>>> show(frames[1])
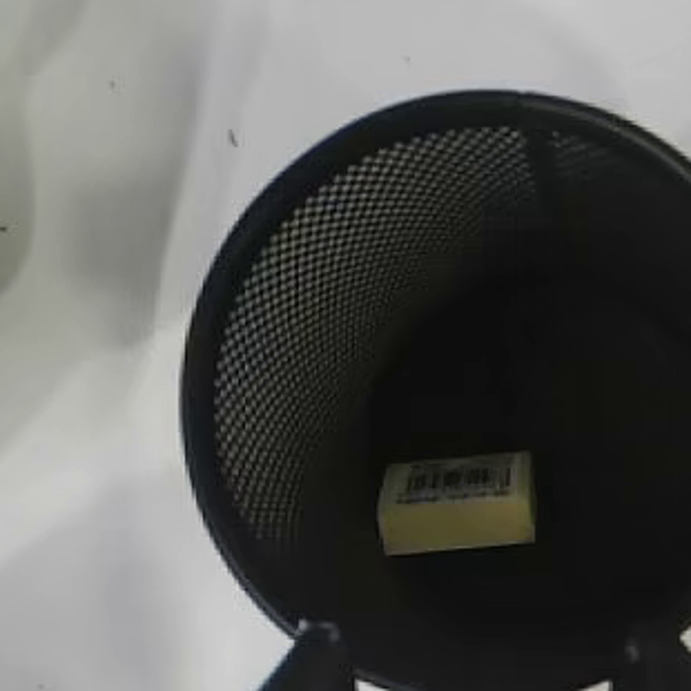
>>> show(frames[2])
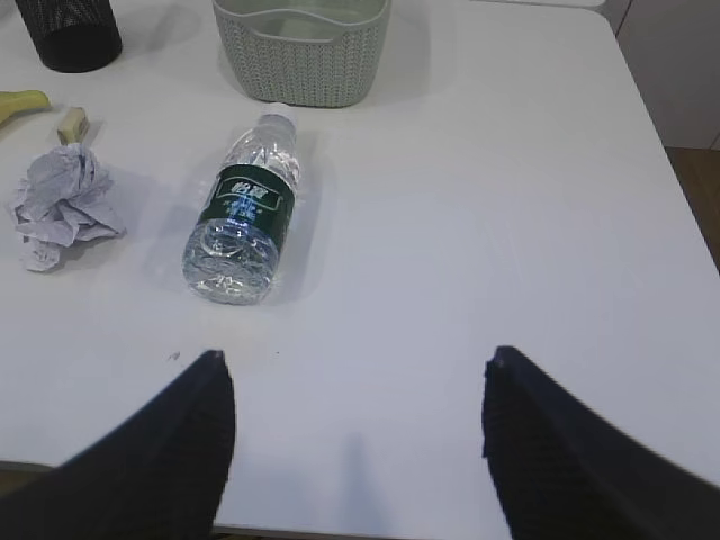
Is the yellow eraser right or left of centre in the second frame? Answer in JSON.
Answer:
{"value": "left"}
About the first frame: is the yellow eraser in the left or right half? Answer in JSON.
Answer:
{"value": "right"}
